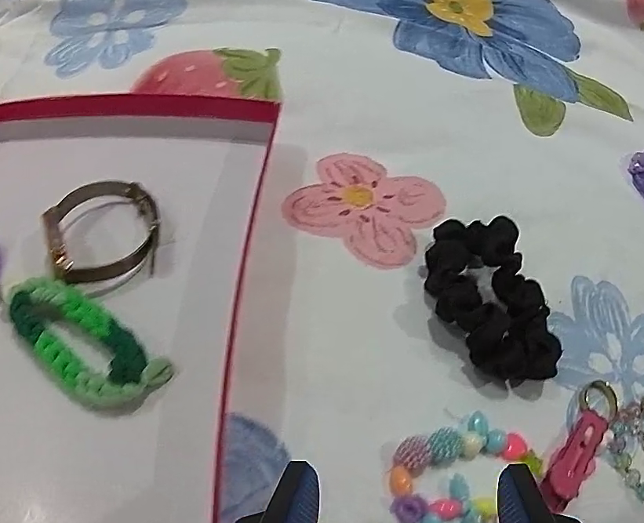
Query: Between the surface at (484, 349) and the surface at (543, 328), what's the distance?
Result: 3.7 centimetres
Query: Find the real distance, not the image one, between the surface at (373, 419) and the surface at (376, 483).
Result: 2.6 centimetres
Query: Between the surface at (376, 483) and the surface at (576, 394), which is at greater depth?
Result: the surface at (576, 394)
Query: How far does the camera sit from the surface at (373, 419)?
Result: 17.9 centimetres
